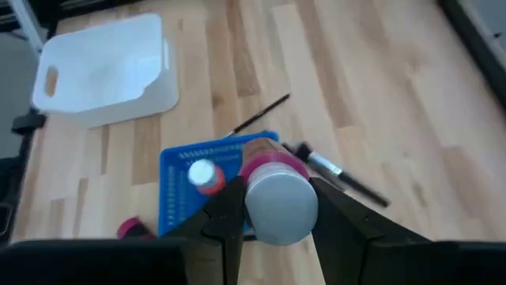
How much is the width of the white cap at (202, 175)?
About 1.2 inches
Let me know the depth of the white cap at (202, 175).
About 10.4 inches
